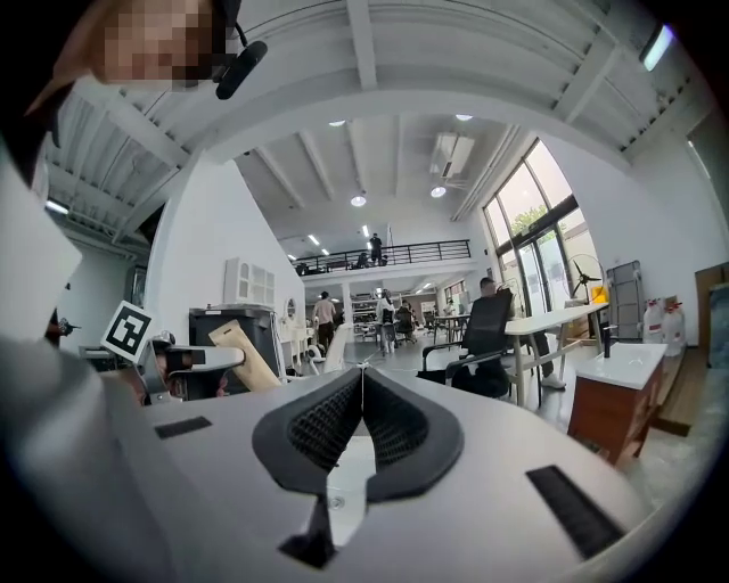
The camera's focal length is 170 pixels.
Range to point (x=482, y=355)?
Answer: Around 0.749 m.
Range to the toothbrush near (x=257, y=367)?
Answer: Around 0.225 m.
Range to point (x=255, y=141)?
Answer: Around 1.003 m.
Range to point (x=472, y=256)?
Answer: Around 5.945 m.
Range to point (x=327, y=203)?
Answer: Around 6.408 m.
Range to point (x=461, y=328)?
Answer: Around 3.859 m.
